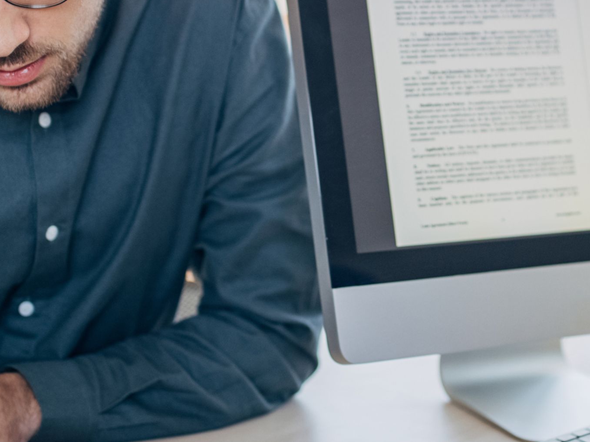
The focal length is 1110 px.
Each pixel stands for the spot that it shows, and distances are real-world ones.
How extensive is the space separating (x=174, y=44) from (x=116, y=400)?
44 centimetres

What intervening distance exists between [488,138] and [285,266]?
30cm

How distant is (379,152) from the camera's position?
100 centimetres

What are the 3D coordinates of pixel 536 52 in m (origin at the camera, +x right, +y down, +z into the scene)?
(0.24, -0.17, 1.09)

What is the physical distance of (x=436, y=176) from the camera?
3.37 ft

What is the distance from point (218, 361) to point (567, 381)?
377 mm

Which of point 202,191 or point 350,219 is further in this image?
point 202,191

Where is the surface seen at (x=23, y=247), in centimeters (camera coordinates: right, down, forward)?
(-30, 3, 123)

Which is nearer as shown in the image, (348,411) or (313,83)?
(313,83)

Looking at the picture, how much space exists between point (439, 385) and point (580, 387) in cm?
16

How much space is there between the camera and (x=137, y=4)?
1304 mm

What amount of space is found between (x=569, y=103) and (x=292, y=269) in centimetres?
36

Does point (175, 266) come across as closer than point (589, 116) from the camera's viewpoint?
No

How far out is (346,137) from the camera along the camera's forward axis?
3.24 ft

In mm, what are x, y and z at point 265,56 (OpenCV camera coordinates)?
(-35, -197, 1331)

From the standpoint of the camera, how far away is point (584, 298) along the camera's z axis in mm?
1094

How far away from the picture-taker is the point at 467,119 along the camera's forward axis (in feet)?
3.44

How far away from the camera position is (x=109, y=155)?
1272 millimetres

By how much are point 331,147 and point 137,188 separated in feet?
1.23

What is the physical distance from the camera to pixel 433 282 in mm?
1015

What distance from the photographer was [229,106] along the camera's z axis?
50.7 inches
